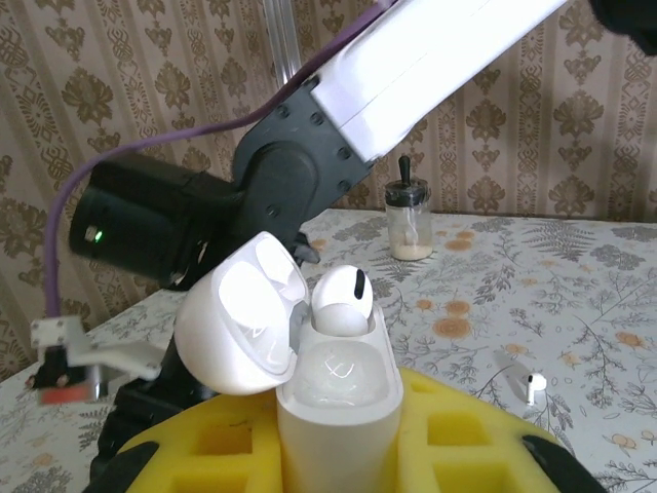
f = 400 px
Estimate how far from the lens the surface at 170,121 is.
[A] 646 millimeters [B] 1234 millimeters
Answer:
[A] 646 millimeters
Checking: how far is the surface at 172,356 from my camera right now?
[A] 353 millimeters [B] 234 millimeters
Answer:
[B] 234 millimeters
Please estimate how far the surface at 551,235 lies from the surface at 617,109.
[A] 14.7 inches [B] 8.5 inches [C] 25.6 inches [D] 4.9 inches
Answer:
[B] 8.5 inches
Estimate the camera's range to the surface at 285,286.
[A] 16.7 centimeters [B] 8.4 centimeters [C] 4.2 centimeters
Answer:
[B] 8.4 centimeters
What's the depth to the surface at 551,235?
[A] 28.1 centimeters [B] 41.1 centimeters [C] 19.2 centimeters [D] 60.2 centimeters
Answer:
[D] 60.2 centimeters
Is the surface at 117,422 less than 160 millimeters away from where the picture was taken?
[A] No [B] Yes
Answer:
[A] No
